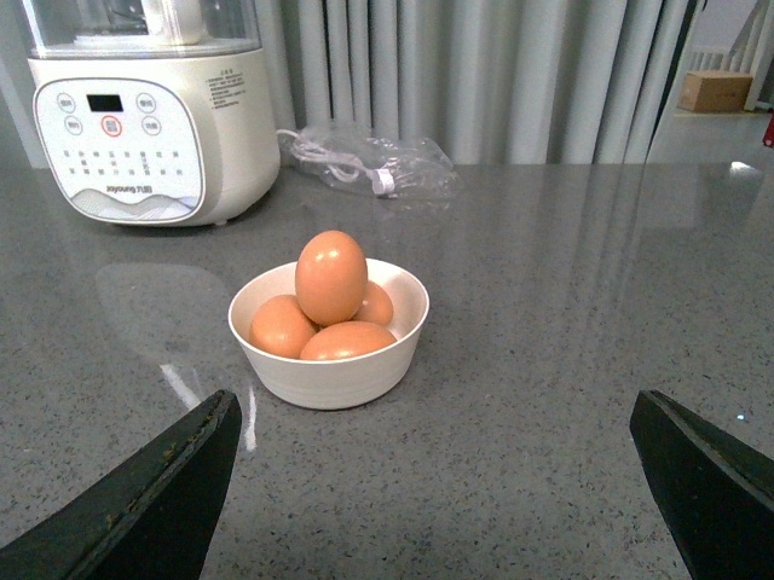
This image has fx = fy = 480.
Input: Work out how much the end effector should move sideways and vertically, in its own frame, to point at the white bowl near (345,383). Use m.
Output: left 0.031 m and down 0.096 m
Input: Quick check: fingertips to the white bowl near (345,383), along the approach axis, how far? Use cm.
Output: approx. 11.9 cm
